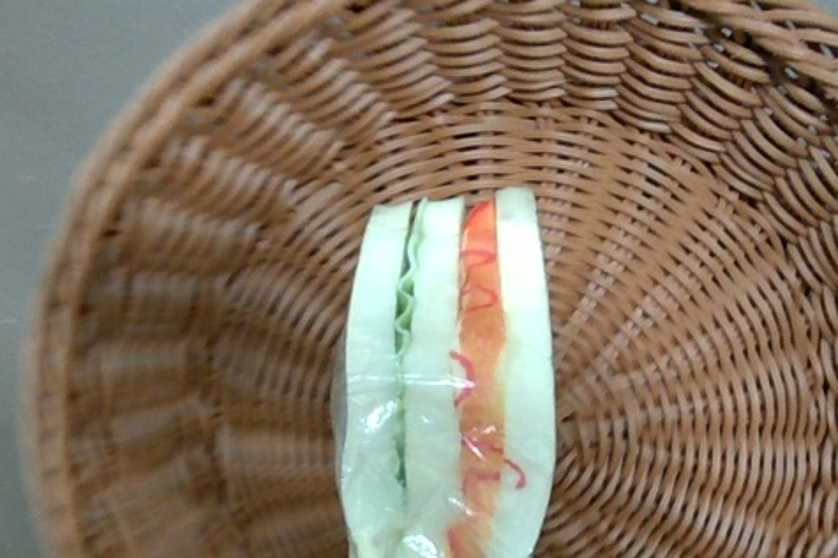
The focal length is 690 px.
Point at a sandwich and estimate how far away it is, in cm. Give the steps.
Pixel: (445, 459)
Opposite edges: (341, 490), (549, 490)
Span in the image = 549 - 341 = 208 px
True span: about 4.6 cm
Depth = focal length * true span / span in the image = 690 * 4.6 / 208 = 15.3 cm
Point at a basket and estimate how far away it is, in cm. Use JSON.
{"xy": [770, 391], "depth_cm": 23.2}
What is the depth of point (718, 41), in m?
0.185
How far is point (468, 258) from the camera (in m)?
0.180
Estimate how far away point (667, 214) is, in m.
0.227
